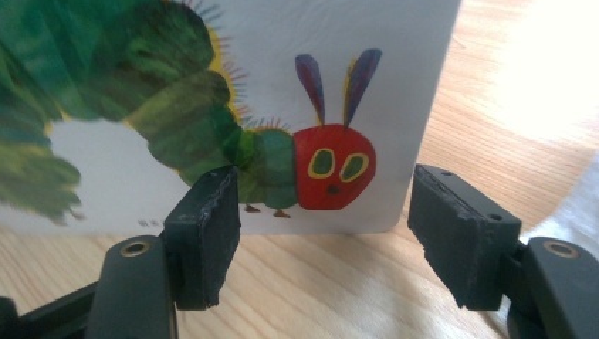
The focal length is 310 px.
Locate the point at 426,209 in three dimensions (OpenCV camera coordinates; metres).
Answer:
(0.035, 0.011, 0.086)

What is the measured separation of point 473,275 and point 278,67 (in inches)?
2.51

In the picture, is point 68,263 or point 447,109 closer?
point 68,263

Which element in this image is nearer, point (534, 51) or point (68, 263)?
point (68, 263)

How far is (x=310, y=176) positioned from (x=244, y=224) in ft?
0.131

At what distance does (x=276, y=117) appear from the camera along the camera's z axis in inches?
3.17

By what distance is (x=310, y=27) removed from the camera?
2.54 inches

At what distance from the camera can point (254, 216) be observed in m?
0.117

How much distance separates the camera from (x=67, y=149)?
0.091 meters

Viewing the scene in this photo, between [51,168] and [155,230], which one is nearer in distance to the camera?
[51,168]

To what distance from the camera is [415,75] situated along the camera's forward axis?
0.072 metres

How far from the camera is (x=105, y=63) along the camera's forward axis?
0.083 metres

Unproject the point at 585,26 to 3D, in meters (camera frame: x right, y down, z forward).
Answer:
(0.195, -0.098, 0.210)

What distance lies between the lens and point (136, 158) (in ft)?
0.302

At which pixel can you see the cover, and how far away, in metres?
[283, 105], 0.078 metres

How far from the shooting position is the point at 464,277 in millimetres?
70

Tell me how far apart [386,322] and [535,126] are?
12.9cm

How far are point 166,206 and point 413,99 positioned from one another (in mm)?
88
